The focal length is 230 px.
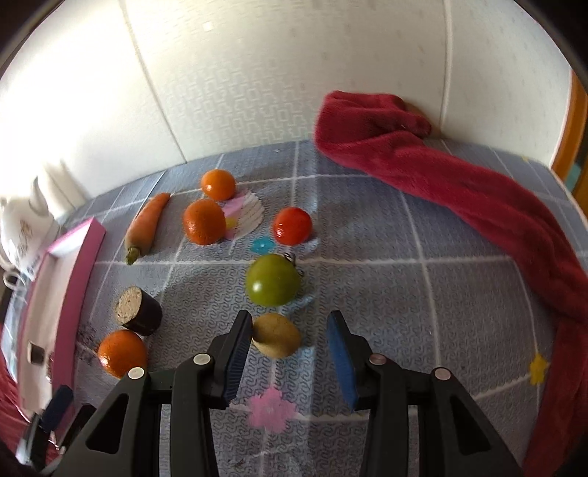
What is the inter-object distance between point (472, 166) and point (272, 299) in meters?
0.191

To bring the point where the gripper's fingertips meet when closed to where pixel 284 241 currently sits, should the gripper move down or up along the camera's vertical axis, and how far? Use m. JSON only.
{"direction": "up", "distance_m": 0.048}

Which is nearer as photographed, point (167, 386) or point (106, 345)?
point (167, 386)

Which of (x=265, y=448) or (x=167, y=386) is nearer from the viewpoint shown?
(x=167, y=386)

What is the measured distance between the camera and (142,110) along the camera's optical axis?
0.745 ft

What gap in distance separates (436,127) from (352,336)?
0.323 m

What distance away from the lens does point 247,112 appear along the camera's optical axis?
24.9 centimetres

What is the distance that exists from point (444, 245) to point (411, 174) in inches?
2.56

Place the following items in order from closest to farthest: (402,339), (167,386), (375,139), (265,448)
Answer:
(167,386)
(265,448)
(402,339)
(375,139)

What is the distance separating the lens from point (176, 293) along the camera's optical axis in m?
0.168

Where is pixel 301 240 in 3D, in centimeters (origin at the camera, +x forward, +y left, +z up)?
(16.7, -0.9, 1.2)

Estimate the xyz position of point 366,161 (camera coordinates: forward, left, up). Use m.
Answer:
(0.176, -0.067, 0.082)

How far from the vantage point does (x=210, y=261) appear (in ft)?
0.597

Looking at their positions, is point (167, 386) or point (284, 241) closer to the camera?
point (167, 386)

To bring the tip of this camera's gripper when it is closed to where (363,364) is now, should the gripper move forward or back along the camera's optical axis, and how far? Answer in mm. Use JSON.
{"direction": "back", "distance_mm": 56}

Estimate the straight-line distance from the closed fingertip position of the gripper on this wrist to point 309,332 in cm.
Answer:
1.7

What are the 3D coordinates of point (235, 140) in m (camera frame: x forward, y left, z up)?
(0.286, 0.077, 0.166)

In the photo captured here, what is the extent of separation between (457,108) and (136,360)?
0.456 metres

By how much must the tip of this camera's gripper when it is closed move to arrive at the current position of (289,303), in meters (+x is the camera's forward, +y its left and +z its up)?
(0.021, 0.001, 0.005)

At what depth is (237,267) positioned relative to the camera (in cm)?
17.4

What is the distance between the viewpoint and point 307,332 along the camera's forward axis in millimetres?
136

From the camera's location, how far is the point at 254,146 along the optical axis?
0.294 meters

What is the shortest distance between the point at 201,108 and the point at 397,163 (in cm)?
25.3

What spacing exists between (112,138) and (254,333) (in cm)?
39.0

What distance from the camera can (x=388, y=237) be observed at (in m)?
0.166

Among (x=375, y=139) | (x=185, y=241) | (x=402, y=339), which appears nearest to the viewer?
(x=402, y=339)

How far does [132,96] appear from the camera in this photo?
20.3 cm
